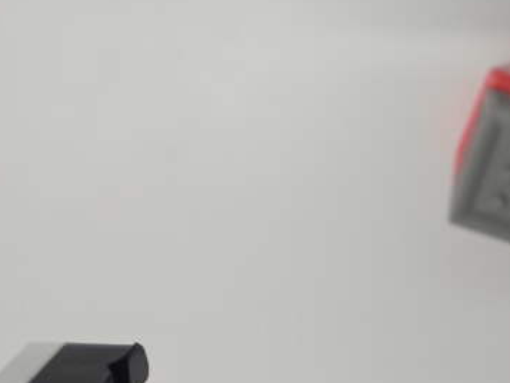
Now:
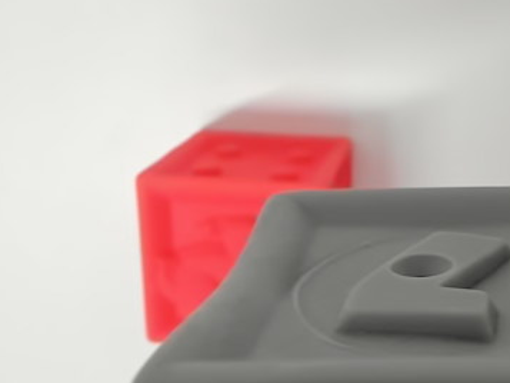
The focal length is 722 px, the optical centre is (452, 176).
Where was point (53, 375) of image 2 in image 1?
[328, 193]
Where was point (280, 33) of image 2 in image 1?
out of view
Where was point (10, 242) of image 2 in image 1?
[342, 98]
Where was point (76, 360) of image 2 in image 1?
[347, 188]
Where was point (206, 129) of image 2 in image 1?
[496, 68]
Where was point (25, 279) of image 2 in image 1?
[340, 125]
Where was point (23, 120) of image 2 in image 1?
[387, 26]
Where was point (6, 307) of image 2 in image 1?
[319, 139]
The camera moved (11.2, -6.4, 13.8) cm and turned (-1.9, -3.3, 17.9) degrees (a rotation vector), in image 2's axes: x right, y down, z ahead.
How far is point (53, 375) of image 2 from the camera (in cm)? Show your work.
Match in image 1: (328, 193)
Lens distortion: small
Corrected for the turn = (328, 193) rotated by (1.9, 3.3, -17.9) degrees = (377, 200)
Shift in x = 377 - 53 = 324 px
Pixels from centre = 377 - 452 = -75 px
Depth = (focal length * move right - pixels from centre * move ahead) / shift = (722 * 11.2 - (-75) * 13.8) / 324 = (8086.4 - (-1035)) / 324 = 9121.4 / 324 = 28.2 cm
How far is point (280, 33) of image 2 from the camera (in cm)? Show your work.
Match in image 1: out of view, so can't triangulate
Depth by eye ~ 24.7 cm
